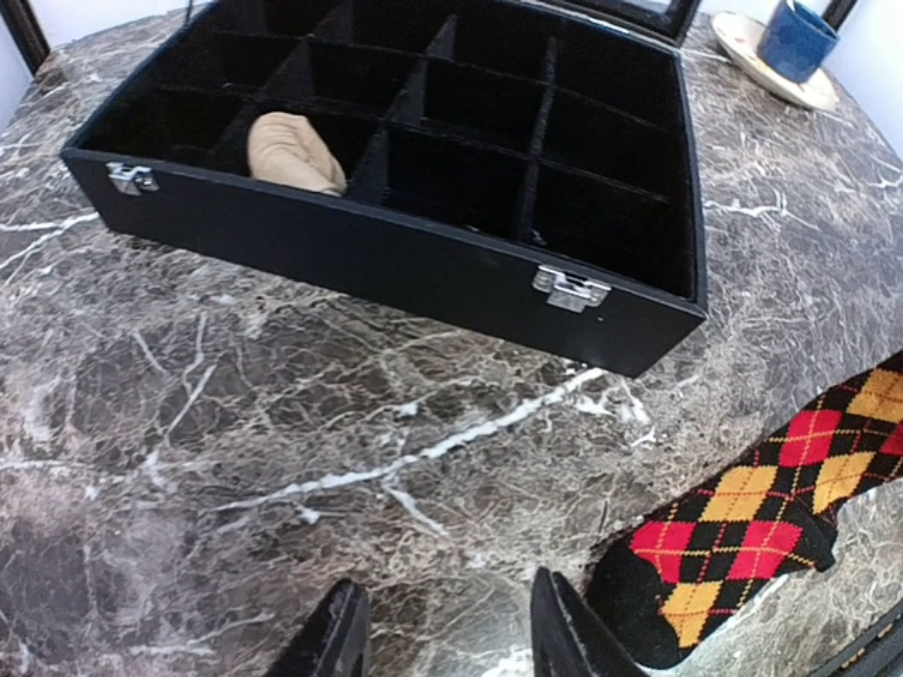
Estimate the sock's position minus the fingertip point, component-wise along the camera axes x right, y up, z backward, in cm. (11.4, -6.5, -11.0)
